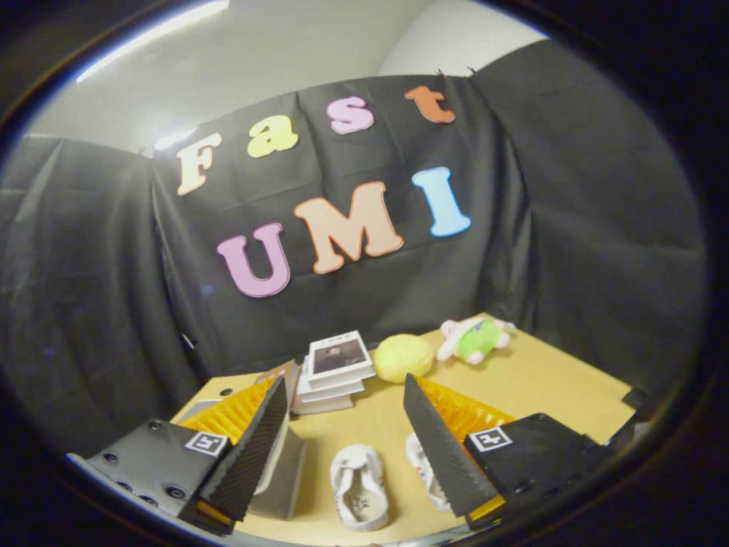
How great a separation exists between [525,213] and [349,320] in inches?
39.12

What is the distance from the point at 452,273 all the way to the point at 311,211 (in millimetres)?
647

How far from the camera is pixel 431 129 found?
957 millimetres

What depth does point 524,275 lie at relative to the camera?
974 mm

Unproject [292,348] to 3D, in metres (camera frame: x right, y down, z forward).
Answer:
(-0.318, 0.382, 1.034)

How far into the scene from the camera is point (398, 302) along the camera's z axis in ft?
3.35

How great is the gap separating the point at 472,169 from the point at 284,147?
85.4 cm

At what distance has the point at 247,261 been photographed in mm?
1001

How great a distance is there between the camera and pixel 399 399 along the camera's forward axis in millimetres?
546

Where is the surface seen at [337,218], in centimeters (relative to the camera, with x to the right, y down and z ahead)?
(-10.7, -25.7, 98.4)

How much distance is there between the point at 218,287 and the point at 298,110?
3.435 feet

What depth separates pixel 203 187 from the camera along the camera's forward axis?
94.4 centimetres

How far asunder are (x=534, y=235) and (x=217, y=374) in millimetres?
1711

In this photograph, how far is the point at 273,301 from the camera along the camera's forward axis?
1021mm

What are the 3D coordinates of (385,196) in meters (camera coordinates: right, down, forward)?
(0.089, -0.364, 0.981)

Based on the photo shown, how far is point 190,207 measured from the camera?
37.36 inches

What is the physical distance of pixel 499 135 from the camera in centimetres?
91.4

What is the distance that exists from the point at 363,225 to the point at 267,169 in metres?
0.52
